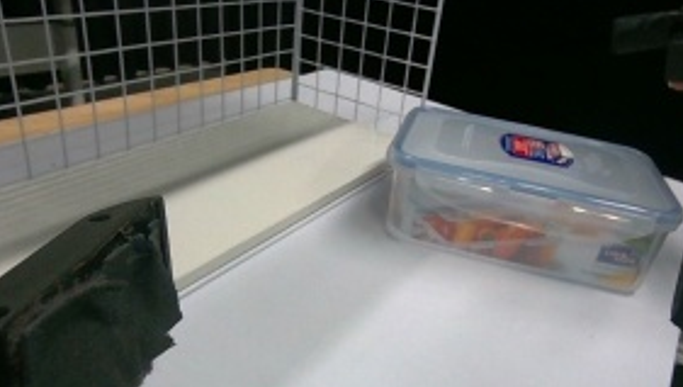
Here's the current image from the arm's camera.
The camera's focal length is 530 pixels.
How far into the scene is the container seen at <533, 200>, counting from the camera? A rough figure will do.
13 in.

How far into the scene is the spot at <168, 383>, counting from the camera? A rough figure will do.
10 in.

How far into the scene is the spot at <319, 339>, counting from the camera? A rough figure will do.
11 in.

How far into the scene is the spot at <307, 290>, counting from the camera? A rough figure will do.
13 in.

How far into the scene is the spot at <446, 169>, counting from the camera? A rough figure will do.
13 in.

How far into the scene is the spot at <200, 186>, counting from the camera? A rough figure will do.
16 in.

